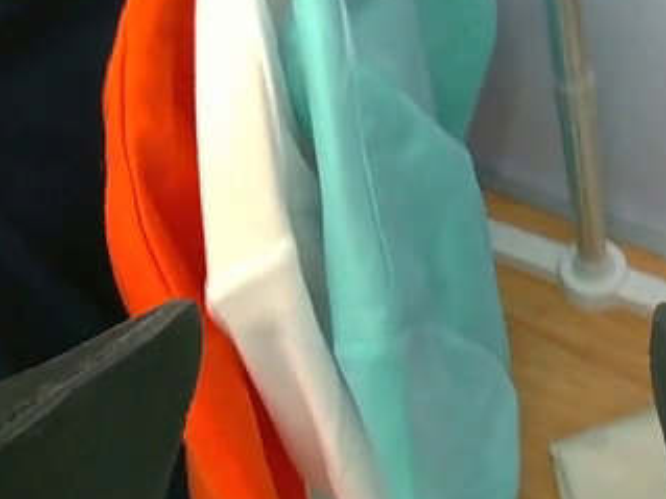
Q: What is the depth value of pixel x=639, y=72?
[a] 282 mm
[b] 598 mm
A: [b]
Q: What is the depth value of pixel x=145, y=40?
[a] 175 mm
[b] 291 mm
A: [b]
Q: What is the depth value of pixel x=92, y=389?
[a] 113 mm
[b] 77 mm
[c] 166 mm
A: [a]
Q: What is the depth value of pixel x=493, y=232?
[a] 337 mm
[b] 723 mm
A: [b]
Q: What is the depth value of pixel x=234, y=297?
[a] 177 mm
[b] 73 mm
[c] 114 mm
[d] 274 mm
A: [d]
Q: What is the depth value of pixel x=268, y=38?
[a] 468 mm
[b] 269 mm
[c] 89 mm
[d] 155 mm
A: [b]
